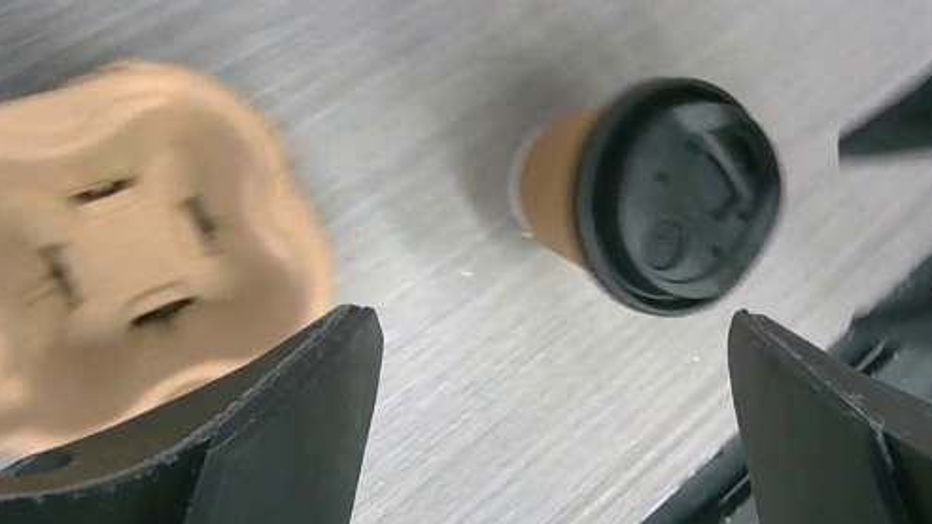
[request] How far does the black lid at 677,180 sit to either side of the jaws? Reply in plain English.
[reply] With respect to the gripper tips, the lateral displacement of the black lid at 677,180 is 4.2cm right.
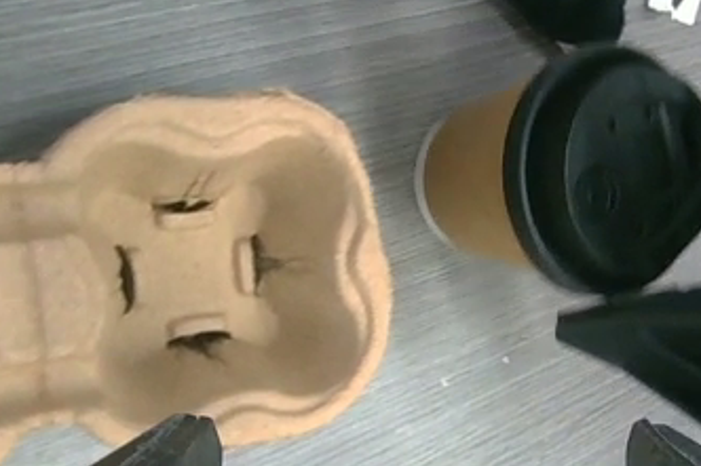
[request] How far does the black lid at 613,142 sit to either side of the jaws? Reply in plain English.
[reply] With respect to the gripper tips, the lateral displacement of the black lid at 613,142 is 6.2cm right.
